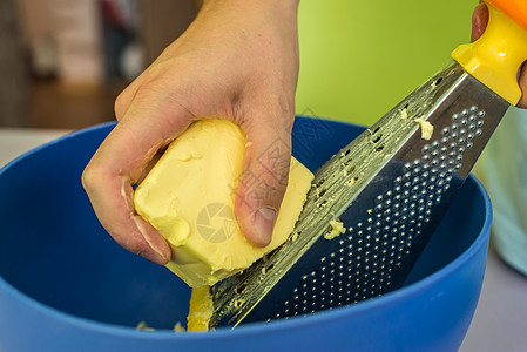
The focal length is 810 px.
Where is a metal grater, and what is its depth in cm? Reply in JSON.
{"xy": [370, 205], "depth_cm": 40.0}
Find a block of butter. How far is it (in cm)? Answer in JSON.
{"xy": [209, 202], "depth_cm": 40.2}
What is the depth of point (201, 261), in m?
0.404
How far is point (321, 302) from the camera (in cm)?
41.4
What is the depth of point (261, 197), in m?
0.403
